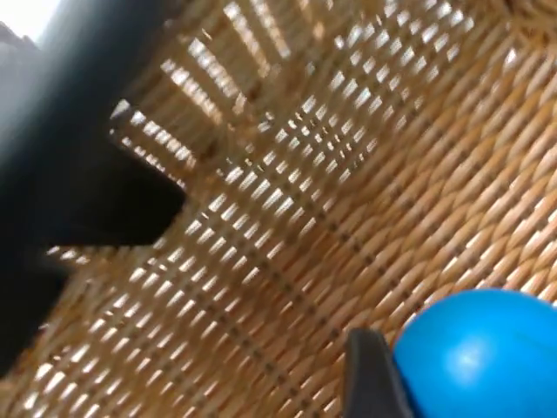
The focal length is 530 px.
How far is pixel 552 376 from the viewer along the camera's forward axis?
0.097 metres

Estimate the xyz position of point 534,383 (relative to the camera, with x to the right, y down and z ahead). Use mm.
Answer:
(47, 29, 98)

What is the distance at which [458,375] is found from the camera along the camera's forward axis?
0.104m

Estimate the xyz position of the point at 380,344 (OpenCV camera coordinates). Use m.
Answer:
(0.021, 0.024, 0.108)

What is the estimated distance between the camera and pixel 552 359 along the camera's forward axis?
0.099 m

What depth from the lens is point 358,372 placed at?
0.095m

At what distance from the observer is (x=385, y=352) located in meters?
0.105

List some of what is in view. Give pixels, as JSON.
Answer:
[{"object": "blue ball", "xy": [479, 357]}]

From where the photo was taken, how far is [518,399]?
9.7 centimetres

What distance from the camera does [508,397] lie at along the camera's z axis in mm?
98

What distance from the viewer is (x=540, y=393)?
9.7 centimetres
